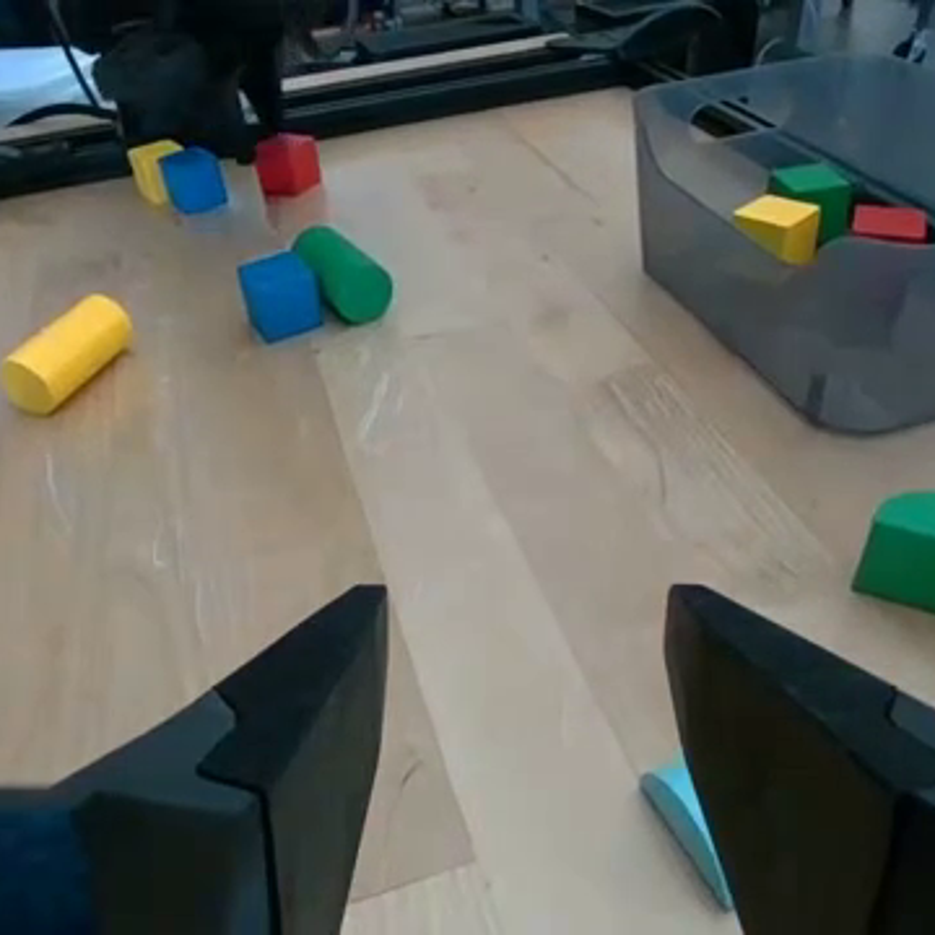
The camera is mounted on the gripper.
How wide does the hand have to open to take the blue cube seen at <279, 281>?
A. 0.017 metres
B. 0.033 metres
C. 0.064 metres
B
Range to the blue cube seen at <279, 281>?
A. 0.398 metres
B. 0.215 metres
A
If I'm looking through this camera, how far away is the green cylinder seen at <354, 281>?
A. 0.404 metres
B. 0.575 metres
C. 0.284 metres
A
